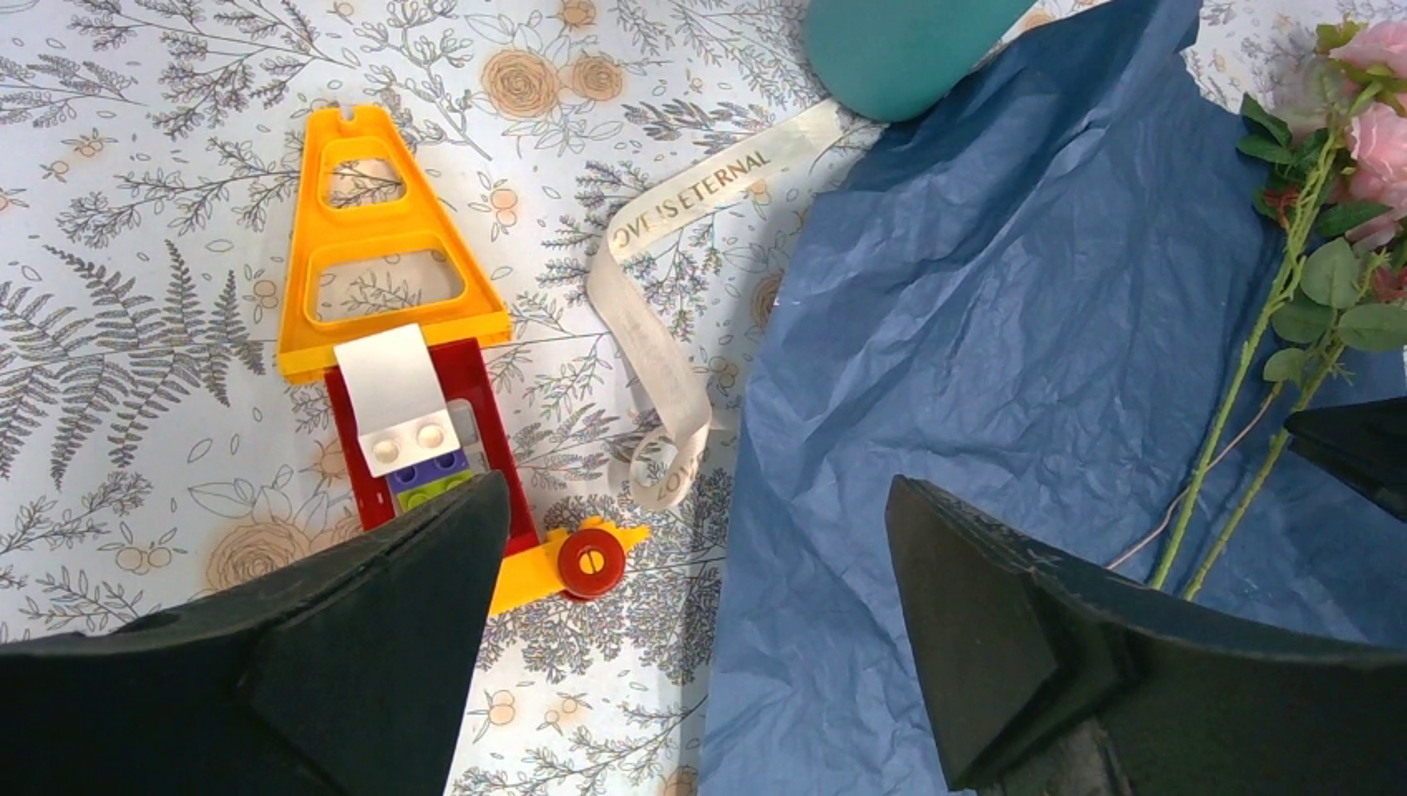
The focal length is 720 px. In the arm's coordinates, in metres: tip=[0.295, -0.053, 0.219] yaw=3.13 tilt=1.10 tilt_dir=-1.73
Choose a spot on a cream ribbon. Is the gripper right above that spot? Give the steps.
Cream ribbon: pixel (691, 194)
Going straight down, the gripper lands at: (596, 524)
Error right in the image ≈ 0.052 m
Error up in the image ≈ 0.180 m
Image right, in the arm's axes = (cos(yaw), sin(yaw)) = (cos(3.13), sin(3.13)) = (-1.000, 0.012)
Image up, in the arm's axes = (-sin(yaw), cos(yaw)) = (-0.012, -1.000)
Move = error right * image right + error up * image up = 0.052 * (-1.000, 0.012) + 0.180 * (-0.012, -1.000) = (-0.054, -0.179) m
Target = tip + move = (0.295, -0.053) + (-0.054, -0.179) = (0.241, -0.232) m
Distance to move = sqrt((-0.054)^2 + (-0.179)^2) = 0.187 m
Lined up (within 0.02 m)? 0.187 >= 0.02, so no
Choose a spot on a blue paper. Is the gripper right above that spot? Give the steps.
Blue paper: pixel (1037, 252)
Going straight down, the gripper lands at: (596, 524)
Error right in the image ≈ 0.253 m
Error up in the image ≈ 0.161 m
Image right, in the arm's axes = (cos(yaw), sin(yaw)) = (cos(3.13), sin(3.13)) = (-1.000, 0.012)
Image up, in the arm's axes = (-sin(yaw), cos(yaw)) = (-0.012, -1.000)
Move = error right * image right + error up * image up = 0.253 * (-1.000, 0.012) + 0.161 * (-0.012, -1.000) = (-0.255, -0.158) m
Target = tip + move = (0.295, -0.053) + (-0.255, -0.158) = (0.040, -0.211) m
Distance to move = sqrt((-0.255)^2 + (-0.158)^2) = 0.300 m
Lined up (within 0.02 m)? 0.300 >= 0.02, so no
